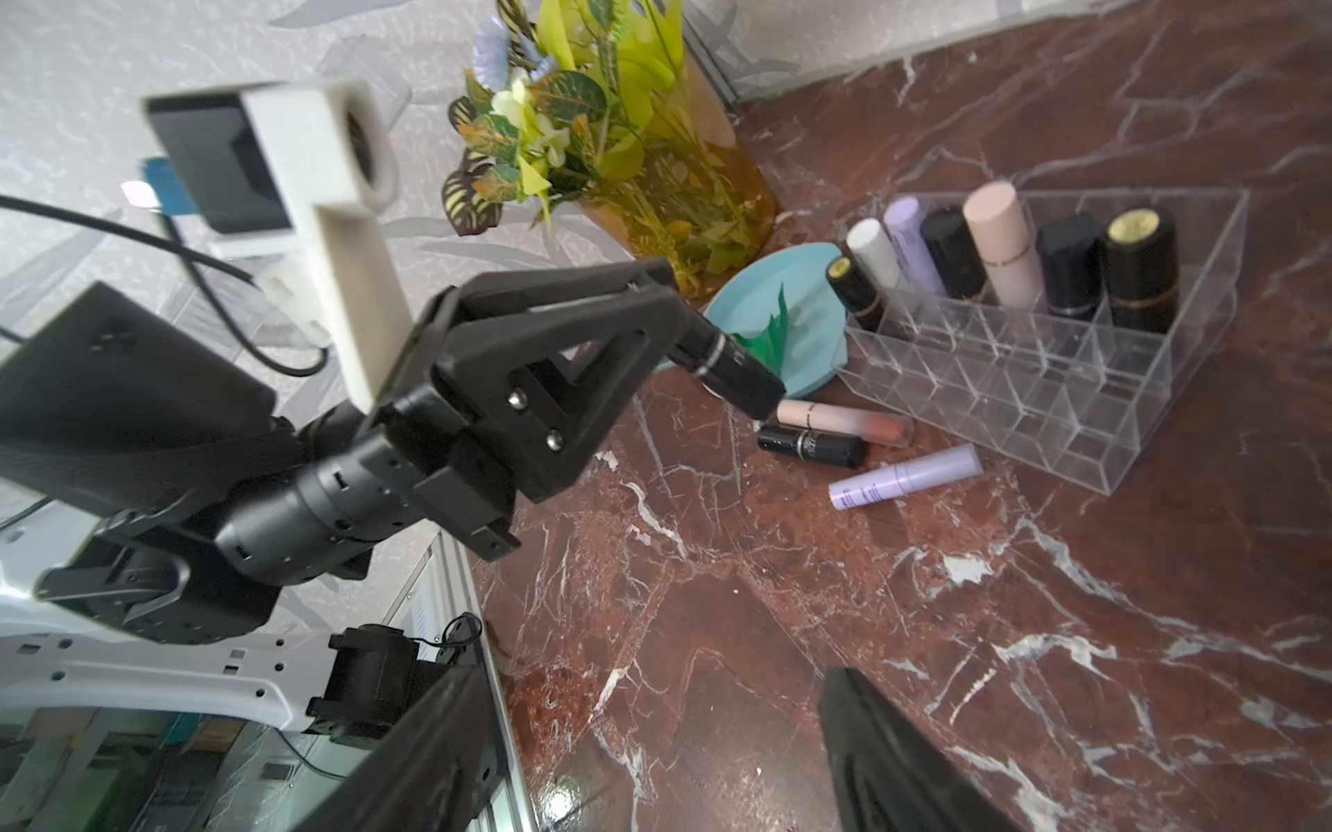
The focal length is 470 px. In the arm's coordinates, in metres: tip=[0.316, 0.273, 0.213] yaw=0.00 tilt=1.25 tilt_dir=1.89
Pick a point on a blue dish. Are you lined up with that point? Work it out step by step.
Blue dish: pixel (742, 307)
Going straight down, the gripper lands at: (961, 758)
Gap right in the image ≈ -0.069 m
Gap up in the image ≈ 0.341 m
Image right, in the arm's axes = (cos(yaw), sin(yaw)) = (cos(0.00), sin(0.00)) = (1.000, 0.000)
Image up, in the arm's axes = (-sin(yaw), cos(yaw)) = (0.000, 1.000)
Move = gap right · image right + gap up · image up = -0.069 · (1.000, 0.000) + 0.341 · (0.000, 1.000) = (-0.069, 0.341) m
Goal = tip + move = (0.316, 0.273) + (-0.069, 0.341) = (0.247, 0.614) m
Length of the move = √((-0.069)² + 0.341²) = 0.348 m
Lined up (within 0.02 m)? 0.348 ≥ 0.02, so no
